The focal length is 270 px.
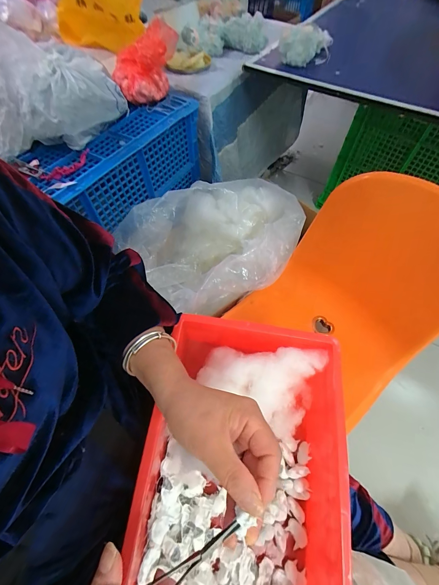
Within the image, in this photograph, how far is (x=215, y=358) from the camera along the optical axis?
0.398m

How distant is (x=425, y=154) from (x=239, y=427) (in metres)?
1.054

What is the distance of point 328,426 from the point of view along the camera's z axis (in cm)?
38.3

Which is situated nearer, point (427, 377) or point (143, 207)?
point (143, 207)

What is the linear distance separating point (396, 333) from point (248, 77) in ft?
2.366

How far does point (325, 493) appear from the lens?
0.370 metres

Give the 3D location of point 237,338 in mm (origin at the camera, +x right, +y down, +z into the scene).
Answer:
(28, 72, 415)

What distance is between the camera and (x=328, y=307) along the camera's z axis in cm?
60.0

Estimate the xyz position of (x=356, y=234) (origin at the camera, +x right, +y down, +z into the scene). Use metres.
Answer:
(0.264, -0.112, 0.516)

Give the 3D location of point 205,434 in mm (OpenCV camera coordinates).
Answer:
(-12, 119, 224)

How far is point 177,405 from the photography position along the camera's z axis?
9.65 inches

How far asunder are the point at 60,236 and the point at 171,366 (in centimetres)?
17.8

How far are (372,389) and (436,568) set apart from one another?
35.2 centimetres

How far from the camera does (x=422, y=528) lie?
63.2cm

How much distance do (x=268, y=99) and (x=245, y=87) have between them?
7.2 centimetres

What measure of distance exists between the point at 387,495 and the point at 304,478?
483 mm

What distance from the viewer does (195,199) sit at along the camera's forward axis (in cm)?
67.6

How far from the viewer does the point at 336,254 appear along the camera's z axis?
0.562 m

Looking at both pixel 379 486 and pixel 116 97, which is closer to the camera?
pixel 116 97

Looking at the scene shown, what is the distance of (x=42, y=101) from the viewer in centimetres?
47.7

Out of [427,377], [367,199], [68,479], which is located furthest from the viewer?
[427,377]

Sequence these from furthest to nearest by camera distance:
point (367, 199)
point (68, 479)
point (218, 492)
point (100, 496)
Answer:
1. point (367, 199)
2. point (218, 492)
3. point (100, 496)
4. point (68, 479)

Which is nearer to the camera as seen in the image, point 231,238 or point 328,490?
point 328,490
